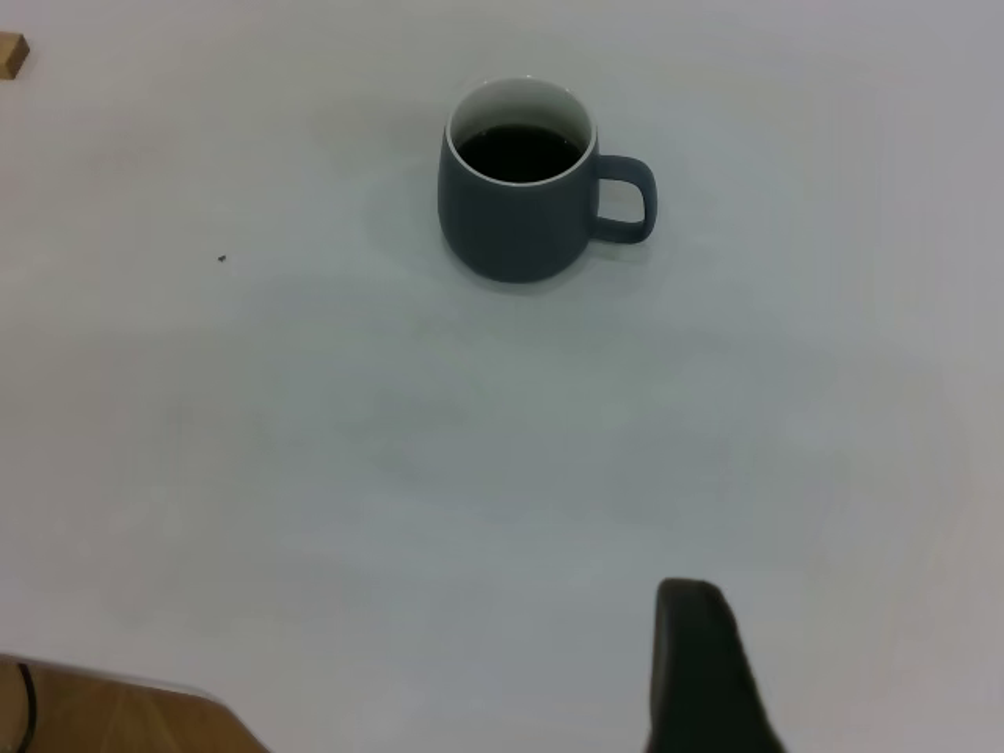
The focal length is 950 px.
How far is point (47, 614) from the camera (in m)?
0.46
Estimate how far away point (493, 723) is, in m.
0.45
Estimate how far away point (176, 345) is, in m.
0.54
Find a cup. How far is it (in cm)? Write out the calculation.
Pixel: (526, 206)
Opposite edges: (499, 80), (571, 264)
Span in the image = sqrt((571 - 499)^2 + (264 - 80)^2) = 198 px
Real span: about 11.2 cm
Distance = focal length * real span / span in the image = 950 * 11.2 / 198 = 53.7 cm
